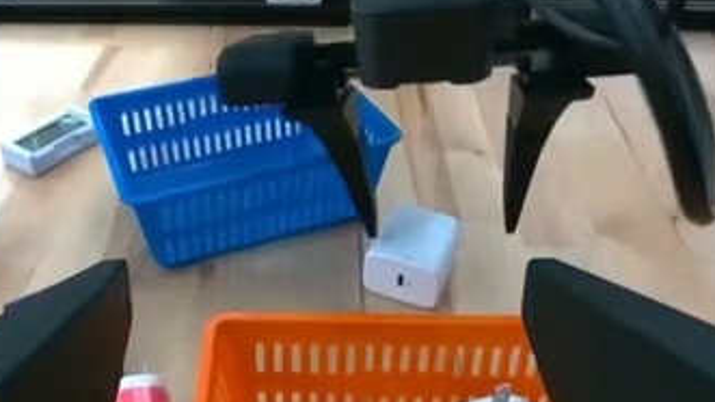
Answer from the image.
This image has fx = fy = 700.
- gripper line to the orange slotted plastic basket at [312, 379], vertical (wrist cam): 0.115 m down
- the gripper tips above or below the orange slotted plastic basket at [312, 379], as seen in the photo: above
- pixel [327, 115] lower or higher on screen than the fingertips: higher
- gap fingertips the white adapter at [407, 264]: 0.239 m
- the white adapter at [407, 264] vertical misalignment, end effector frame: 0.107 m down
